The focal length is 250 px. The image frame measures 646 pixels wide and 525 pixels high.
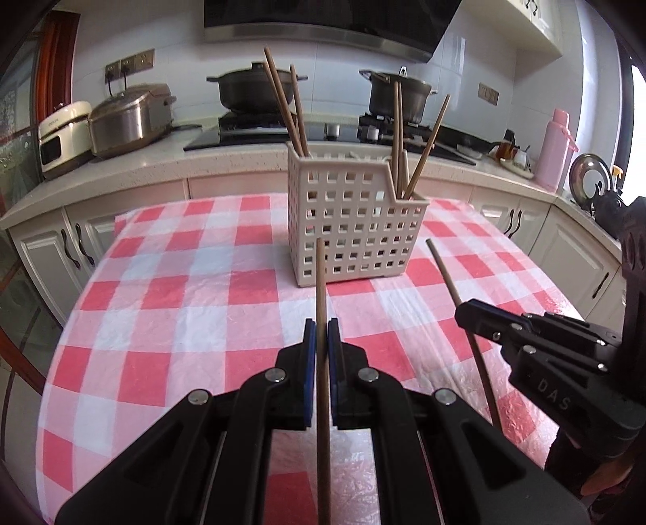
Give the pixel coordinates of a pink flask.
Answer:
(555,149)

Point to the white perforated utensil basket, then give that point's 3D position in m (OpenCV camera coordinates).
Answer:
[355, 230], at (0.035, -0.037, 0.255)

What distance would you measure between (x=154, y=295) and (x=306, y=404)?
10.63 inches

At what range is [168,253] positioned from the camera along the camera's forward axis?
1.051ft

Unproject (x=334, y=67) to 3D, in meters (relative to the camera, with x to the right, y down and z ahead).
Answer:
(0.051, -0.817, 0.786)

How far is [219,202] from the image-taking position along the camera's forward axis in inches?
18.04

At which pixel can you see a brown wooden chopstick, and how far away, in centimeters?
(320, 282), 15.3 centimeters

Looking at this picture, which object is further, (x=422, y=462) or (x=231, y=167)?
(x=231, y=167)

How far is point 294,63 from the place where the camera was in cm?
74.7

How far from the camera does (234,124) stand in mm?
563

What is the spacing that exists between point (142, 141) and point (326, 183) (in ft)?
2.25

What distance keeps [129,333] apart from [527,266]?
64.3cm

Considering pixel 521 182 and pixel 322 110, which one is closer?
pixel 521 182

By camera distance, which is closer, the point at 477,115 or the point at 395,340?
the point at 395,340

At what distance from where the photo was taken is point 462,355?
0.22 m

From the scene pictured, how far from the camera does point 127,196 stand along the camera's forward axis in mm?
405

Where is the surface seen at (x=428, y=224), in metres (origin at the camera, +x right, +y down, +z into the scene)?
(0.209, -0.082, 0.454)

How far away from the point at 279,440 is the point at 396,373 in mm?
118

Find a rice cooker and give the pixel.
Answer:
(129,117)

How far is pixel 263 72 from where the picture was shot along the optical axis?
495mm

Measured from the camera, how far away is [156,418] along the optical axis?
146 millimetres
